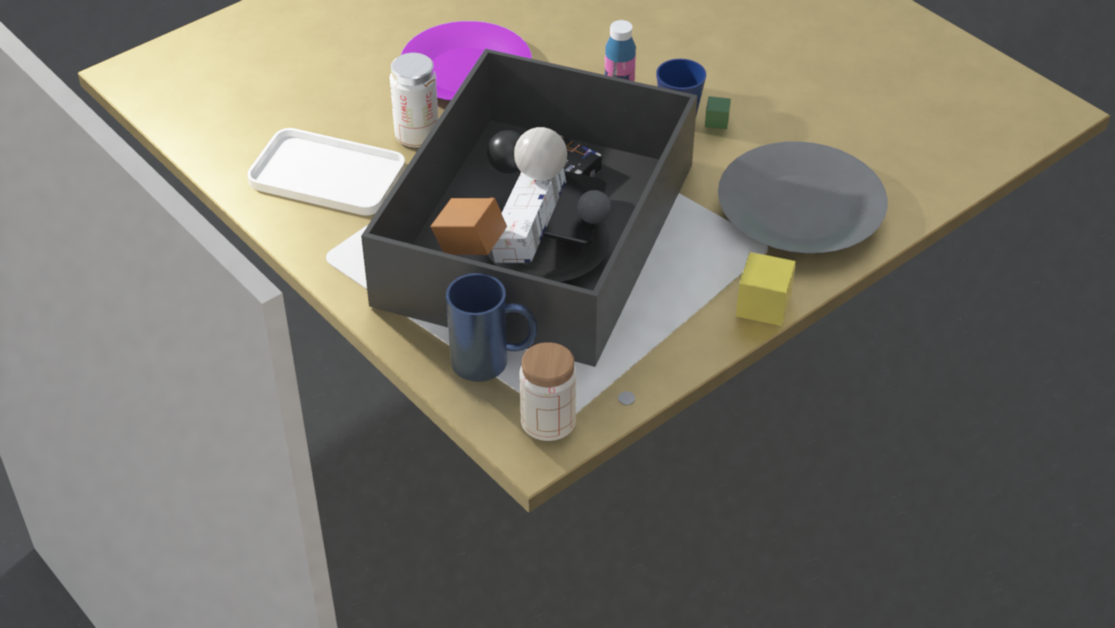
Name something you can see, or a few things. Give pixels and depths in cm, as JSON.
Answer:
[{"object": "plate", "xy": [803, 197], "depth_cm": 223.2}, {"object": "jar", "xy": [413, 98], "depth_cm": 224.4}]

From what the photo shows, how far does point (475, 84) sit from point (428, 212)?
0.628 ft

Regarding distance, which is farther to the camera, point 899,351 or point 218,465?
point 899,351

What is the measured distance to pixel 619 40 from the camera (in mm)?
2319

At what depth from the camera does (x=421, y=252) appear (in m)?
1.985

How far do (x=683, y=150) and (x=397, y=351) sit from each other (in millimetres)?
473

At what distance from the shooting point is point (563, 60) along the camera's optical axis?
2453 mm

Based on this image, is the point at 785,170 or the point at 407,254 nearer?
the point at 407,254

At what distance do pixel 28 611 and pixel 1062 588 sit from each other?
70.00 inches

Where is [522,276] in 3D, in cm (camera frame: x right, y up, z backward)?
(-4.1, 4.4, -195.4)

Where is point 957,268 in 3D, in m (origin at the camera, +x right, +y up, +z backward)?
(0.827, 0.093, -3.453)

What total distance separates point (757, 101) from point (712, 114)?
96mm

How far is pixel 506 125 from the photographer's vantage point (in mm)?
2337

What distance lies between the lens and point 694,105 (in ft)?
7.205

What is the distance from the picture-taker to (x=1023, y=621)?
284.3 cm

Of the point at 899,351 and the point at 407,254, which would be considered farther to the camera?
the point at 899,351

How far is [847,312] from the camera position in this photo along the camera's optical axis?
3364 millimetres

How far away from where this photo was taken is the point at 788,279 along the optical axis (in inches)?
80.42
